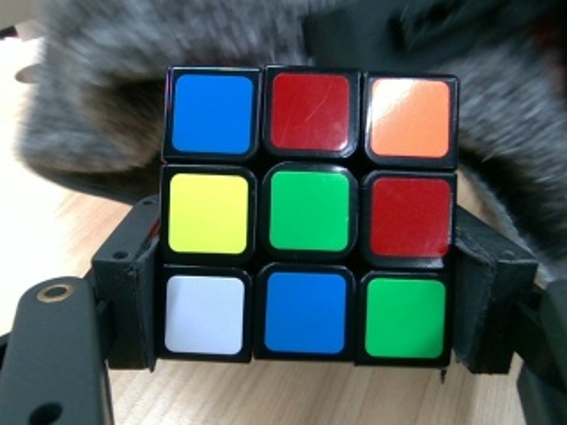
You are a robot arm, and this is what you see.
The z-distance from the camera to pixel (330, 153) is 0.081m.
Looking at pixel (146, 285) and pixel (491, 383), the camera sits closer to pixel (146, 285).
The camera is separated from pixel (520, 271) by 0.074m.
Relative to the camera, pixel (521, 300) sits at a depth of 0.076m.
From where the picture was taken, pixel (411, 298) is about 0.082m away.
From the lens, pixel (406, 216) is about 0.082m away.
